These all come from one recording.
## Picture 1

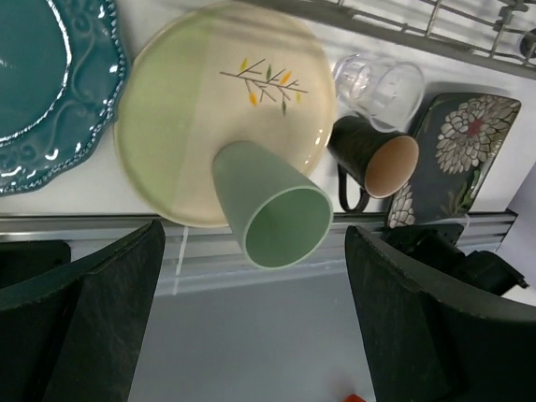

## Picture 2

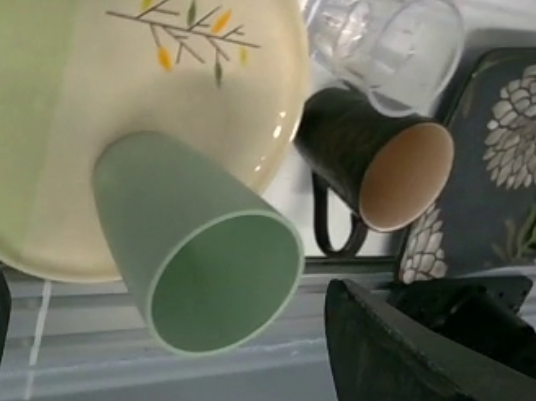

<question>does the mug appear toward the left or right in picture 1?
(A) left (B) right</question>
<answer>B</answer>
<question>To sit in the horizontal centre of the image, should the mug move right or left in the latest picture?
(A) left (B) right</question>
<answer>A</answer>
